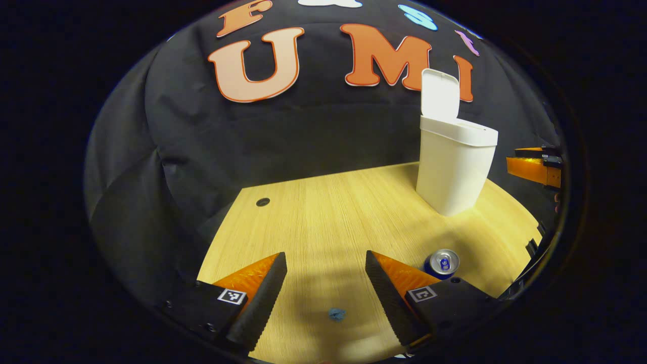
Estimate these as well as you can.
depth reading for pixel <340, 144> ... 0.530 m.
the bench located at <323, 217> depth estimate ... 0.395 m.
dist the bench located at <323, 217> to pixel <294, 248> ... 0.118 m.
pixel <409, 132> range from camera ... 0.506 m.
